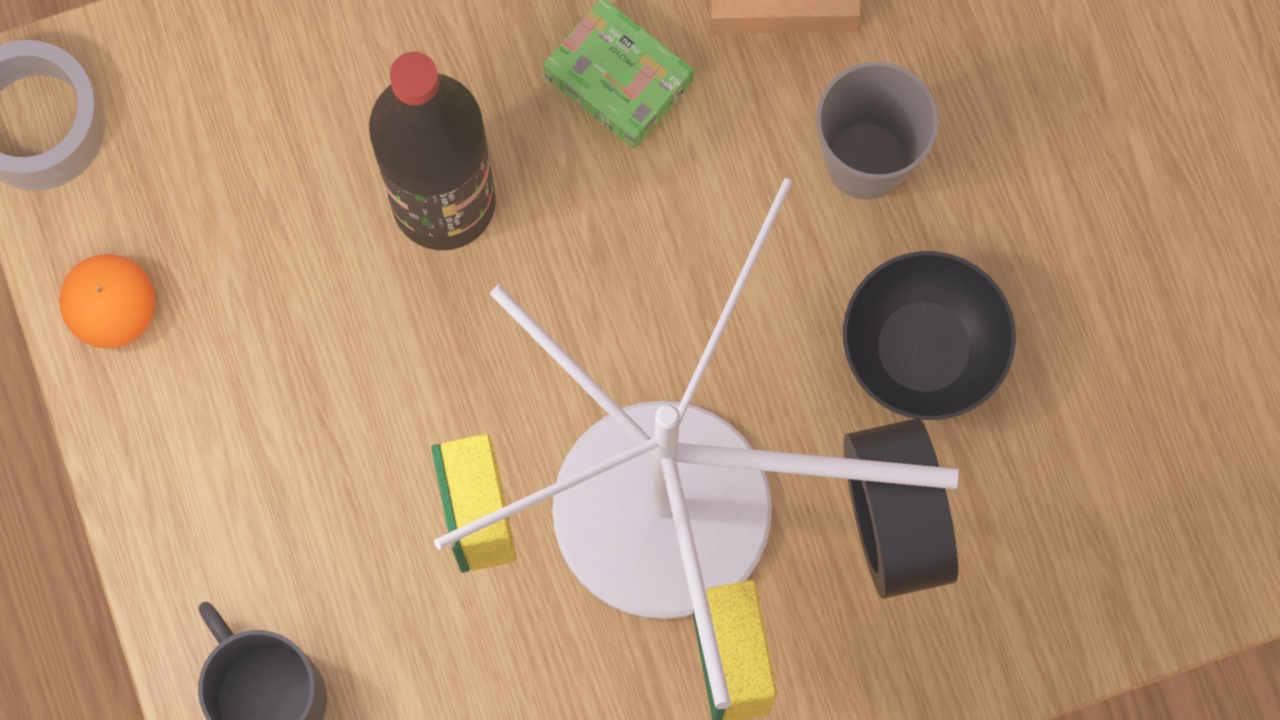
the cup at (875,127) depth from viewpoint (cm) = 217
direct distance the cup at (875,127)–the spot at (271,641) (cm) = 57
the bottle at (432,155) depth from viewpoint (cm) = 195
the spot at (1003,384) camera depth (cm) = 213
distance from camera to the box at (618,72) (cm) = 215
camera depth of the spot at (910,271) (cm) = 213
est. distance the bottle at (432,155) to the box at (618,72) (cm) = 25
